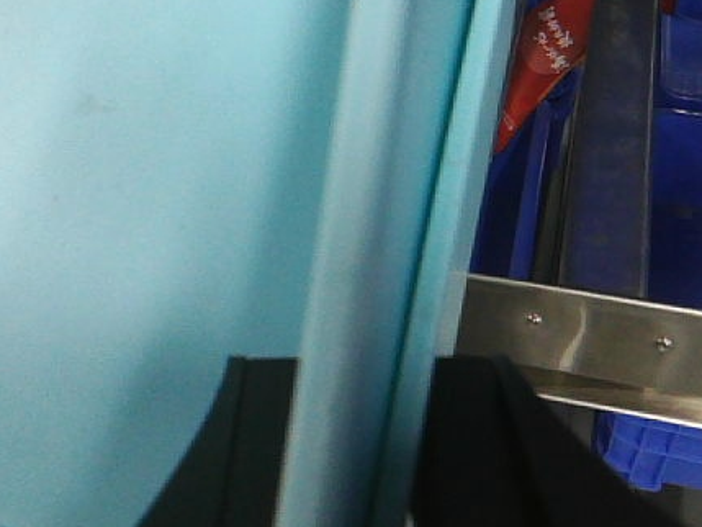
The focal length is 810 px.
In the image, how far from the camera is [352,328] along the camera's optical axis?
0.282ft

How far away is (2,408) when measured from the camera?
0.196 metres

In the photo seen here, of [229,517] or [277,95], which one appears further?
[277,95]

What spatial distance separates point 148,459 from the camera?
191 mm

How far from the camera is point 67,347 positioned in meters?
0.190

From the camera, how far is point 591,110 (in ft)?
1.320

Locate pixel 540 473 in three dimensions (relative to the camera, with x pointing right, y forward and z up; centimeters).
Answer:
(1.9, 8.4, -2.1)

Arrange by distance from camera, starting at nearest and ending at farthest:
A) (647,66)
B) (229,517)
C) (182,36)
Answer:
(229,517) → (182,36) → (647,66)

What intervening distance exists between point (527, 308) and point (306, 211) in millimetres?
196

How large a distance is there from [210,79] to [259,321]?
0.054 meters

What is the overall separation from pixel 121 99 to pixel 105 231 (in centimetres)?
3.0

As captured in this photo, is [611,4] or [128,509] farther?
[611,4]

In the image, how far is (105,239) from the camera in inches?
7.16

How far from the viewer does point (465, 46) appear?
0.103 metres

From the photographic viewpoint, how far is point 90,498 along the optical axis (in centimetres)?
19.8

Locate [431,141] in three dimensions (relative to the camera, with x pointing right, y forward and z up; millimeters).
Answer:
(10, 97, 15)

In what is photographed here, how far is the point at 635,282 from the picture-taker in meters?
0.347

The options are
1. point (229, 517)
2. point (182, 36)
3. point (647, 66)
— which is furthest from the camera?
point (647, 66)

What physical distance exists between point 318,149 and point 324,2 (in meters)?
0.031

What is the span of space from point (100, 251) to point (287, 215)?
4.2 centimetres

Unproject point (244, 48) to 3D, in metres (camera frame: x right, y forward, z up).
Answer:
(-0.023, 0.173, 0.047)

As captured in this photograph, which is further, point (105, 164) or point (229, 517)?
point (105, 164)

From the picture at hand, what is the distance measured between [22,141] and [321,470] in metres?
0.133
